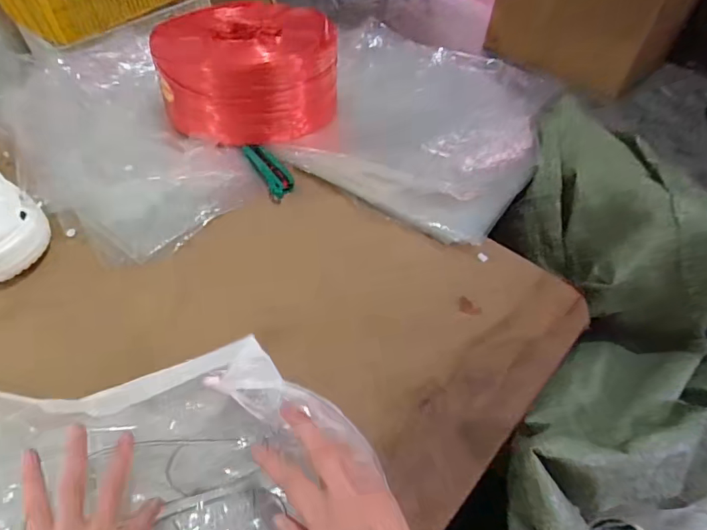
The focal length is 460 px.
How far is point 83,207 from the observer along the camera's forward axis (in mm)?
602

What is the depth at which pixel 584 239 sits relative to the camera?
2.058ft

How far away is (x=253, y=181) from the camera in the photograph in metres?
0.655

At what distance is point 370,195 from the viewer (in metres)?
0.616

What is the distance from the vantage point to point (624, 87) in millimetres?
1684

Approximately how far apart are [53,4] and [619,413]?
1692mm

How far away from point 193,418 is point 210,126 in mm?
465

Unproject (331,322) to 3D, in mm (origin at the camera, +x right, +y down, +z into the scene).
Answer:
(-28, 69, 534)

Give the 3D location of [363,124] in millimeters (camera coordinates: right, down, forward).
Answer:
(15, -268, 897)

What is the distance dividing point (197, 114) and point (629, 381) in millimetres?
690

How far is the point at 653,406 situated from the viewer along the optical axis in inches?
21.17

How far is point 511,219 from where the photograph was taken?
0.694 m

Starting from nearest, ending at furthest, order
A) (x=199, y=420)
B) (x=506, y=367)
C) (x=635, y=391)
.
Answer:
(x=199, y=420)
(x=506, y=367)
(x=635, y=391)

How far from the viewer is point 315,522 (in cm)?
32.6

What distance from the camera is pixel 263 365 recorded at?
42.2 centimetres

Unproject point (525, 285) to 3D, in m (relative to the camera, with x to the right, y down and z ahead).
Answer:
(0.200, 0.025, 0.557)

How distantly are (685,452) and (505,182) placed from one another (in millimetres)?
355

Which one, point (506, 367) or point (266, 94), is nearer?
point (506, 367)

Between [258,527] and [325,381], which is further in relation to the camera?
[325,381]

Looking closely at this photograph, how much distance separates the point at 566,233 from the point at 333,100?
0.404 meters

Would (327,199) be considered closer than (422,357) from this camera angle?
No

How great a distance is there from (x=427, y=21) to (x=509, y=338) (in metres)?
2.036

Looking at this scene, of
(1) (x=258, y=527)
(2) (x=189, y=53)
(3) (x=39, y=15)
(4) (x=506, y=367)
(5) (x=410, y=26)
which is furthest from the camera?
(5) (x=410, y=26)
